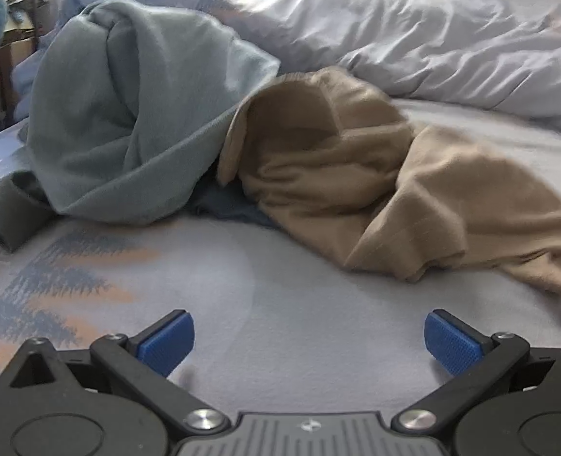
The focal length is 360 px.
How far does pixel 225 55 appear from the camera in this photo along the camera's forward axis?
295 mm

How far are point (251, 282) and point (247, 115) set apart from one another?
112 millimetres

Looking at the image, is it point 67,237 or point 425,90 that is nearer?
point 67,237

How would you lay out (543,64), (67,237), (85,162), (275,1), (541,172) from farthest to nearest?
(275,1) > (543,64) > (541,172) > (85,162) > (67,237)

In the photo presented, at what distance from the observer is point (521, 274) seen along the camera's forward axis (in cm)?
17.5

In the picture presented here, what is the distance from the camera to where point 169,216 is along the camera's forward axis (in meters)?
0.26

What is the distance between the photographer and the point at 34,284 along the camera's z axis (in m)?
0.19

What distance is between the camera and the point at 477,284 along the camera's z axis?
7.07 inches

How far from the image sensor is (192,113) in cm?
25.7

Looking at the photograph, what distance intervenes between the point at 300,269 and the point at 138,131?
6.23 inches

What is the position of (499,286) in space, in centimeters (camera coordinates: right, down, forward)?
(12.2, 3.3, 17.6)

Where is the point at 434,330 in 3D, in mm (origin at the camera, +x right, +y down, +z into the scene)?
(59, 40, 127)

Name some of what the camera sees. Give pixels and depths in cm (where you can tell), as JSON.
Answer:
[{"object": "rumpled pale lilac duvet", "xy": [459, 47]}, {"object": "crumpled tan cotton T-shirt", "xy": [366, 187], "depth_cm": 23.1}, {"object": "pale grey printed bedsheet", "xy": [270, 305], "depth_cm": 18.0}, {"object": "dark cuff", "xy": [5, 213], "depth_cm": 21.8}]

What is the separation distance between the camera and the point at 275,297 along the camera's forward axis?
184 mm

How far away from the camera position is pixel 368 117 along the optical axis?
0.26 m

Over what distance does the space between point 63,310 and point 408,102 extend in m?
0.54

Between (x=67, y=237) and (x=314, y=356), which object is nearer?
(x=314, y=356)

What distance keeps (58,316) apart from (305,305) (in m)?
0.14
